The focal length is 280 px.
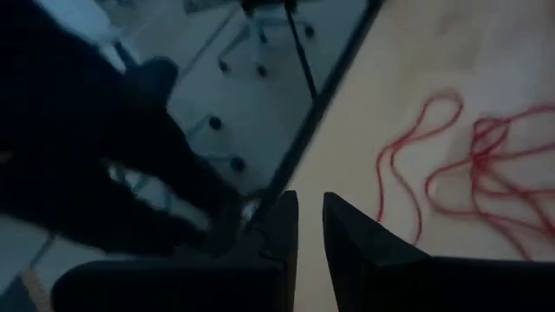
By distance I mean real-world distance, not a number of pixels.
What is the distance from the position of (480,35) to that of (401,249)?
279 millimetres

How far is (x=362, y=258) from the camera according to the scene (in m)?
0.063

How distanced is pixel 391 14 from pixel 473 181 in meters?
0.230

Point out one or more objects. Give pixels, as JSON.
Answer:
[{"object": "red bands", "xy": [473, 169]}]

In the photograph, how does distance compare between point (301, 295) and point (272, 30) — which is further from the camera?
point (272, 30)

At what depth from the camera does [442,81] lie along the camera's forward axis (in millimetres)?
245

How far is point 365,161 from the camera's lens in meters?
0.235

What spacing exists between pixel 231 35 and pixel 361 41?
1984 millimetres

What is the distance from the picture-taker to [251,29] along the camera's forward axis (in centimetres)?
191.0

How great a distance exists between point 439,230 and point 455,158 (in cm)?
5.6

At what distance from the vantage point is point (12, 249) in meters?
1.849

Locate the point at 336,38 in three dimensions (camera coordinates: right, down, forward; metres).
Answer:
(0.071, -0.152, 0.359)

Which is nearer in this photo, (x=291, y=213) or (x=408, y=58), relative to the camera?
(x=291, y=213)

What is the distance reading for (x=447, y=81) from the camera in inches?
9.56

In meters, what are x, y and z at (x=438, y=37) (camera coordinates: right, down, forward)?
(0.156, -0.118, 0.276)

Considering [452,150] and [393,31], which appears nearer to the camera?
[452,150]

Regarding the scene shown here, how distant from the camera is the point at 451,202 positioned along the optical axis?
0.188 metres

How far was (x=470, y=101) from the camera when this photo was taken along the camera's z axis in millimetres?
222
